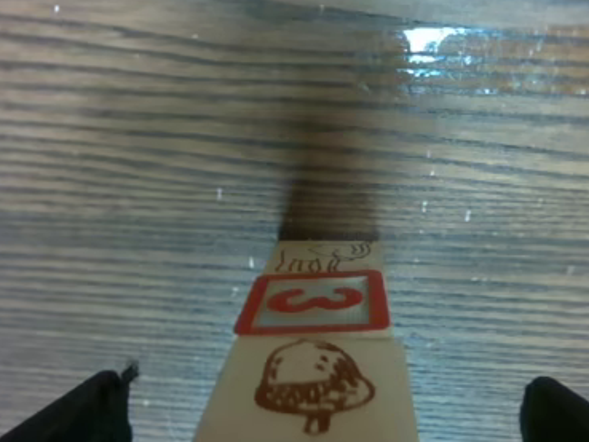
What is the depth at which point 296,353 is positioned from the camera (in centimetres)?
9.1

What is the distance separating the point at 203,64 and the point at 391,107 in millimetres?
53

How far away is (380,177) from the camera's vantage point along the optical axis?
0.147 m

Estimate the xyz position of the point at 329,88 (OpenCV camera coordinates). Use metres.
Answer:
(0.010, -0.036, 0.142)

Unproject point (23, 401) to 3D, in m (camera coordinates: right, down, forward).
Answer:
(-0.090, 0.060, 0.181)

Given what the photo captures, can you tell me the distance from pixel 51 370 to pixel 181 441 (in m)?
0.048

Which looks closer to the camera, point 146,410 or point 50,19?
point 50,19

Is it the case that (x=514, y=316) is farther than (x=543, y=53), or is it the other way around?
(x=514, y=316)

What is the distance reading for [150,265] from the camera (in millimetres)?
162

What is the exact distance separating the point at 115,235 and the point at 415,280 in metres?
0.091

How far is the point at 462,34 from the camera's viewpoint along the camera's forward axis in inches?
5.26

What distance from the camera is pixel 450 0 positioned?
5.19 inches

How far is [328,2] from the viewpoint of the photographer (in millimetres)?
135

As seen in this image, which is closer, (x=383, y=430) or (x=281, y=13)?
(x=383, y=430)

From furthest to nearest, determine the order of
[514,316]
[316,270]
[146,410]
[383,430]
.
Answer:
[146,410], [514,316], [316,270], [383,430]

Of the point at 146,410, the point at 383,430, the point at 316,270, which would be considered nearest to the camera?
the point at 383,430

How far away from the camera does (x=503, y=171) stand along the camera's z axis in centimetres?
14.2

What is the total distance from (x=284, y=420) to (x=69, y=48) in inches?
4.75

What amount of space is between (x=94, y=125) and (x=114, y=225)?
30 millimetres

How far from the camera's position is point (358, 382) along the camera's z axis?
81 mm

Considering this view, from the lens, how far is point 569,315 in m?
0.152

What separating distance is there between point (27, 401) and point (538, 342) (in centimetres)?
16.8

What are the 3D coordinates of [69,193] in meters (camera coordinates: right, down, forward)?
(-0.066, -0.008, 0.158)
